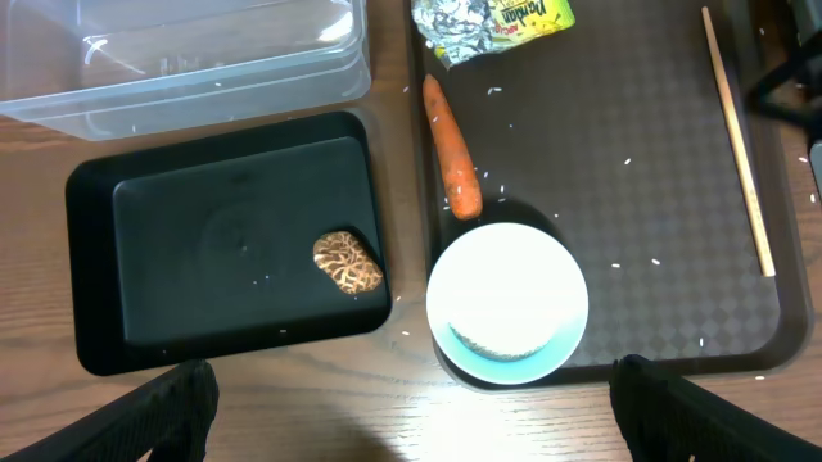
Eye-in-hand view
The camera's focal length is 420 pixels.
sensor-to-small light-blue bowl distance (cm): 34.6
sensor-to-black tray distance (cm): 38.4
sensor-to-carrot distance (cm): 35.2
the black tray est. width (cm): 27.0
